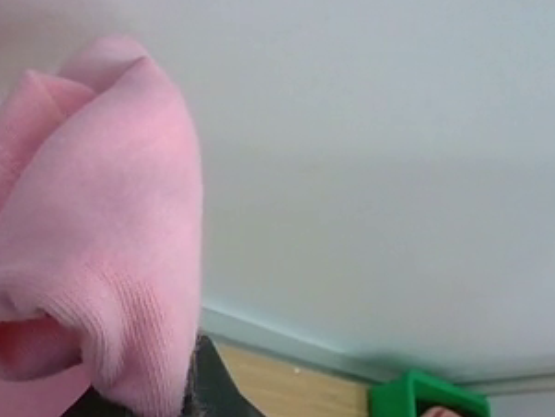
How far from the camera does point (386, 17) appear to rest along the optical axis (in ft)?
1.00

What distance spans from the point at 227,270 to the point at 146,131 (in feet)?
1.50

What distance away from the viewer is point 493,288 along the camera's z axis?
65.7 centimetres

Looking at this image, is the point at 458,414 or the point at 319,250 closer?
the point at 319,250

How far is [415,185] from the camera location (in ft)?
1.50

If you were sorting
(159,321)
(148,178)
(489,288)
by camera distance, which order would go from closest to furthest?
(159,321), (148,178), (489,288)

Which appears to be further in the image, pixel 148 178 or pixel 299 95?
pixel 299 95

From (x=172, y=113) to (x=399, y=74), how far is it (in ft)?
0.68

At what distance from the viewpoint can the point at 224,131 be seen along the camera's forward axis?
38.6 cm

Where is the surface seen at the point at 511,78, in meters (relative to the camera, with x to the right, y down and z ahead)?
(0.106, -0.059, 0.353)

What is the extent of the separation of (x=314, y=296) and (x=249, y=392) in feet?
0.43

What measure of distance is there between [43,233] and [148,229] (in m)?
0.02

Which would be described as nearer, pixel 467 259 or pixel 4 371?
pixel 4 371

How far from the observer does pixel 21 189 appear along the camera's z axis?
12.8 cm

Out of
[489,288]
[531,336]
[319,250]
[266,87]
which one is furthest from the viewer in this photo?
[531,336]

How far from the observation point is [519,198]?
0.48 m

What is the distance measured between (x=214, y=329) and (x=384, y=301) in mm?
164

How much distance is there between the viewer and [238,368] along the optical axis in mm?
715

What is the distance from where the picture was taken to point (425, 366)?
973 millimetres

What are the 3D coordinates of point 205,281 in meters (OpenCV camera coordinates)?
(-0.063, 0.063, 0.625)

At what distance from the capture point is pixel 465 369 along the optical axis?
999 millimetres

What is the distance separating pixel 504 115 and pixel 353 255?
0.21m

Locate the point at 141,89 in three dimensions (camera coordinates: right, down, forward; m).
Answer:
(-0.030, -0.026, 0.157)
